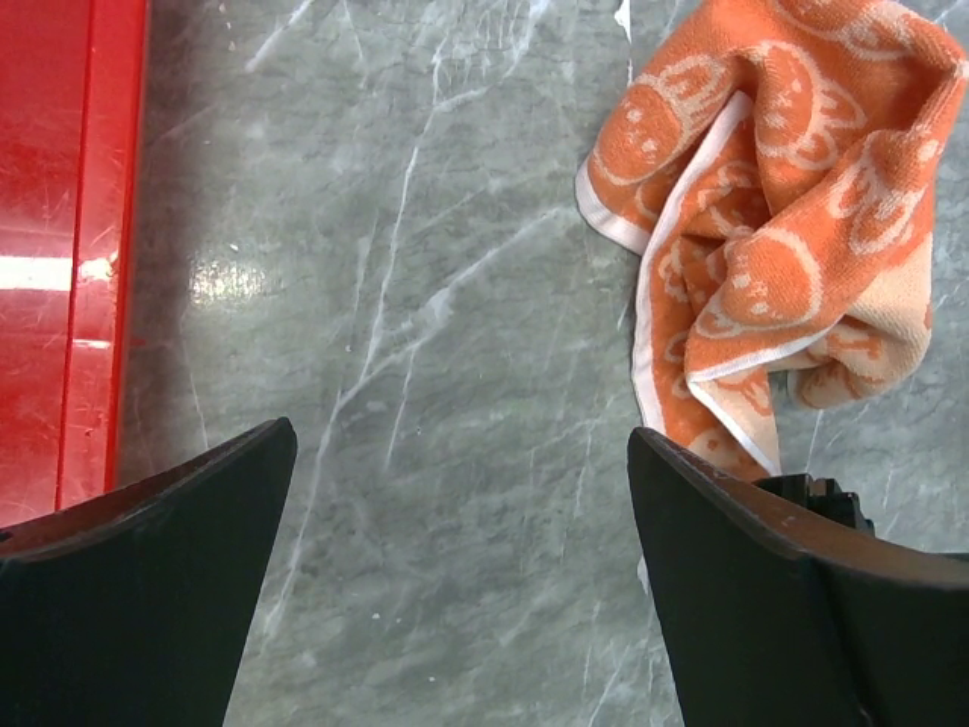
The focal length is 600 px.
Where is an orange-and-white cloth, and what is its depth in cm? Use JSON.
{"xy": [765, 162], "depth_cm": 25.3}
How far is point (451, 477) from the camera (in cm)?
28.8
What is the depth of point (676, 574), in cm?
11.3
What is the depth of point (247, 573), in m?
0.122
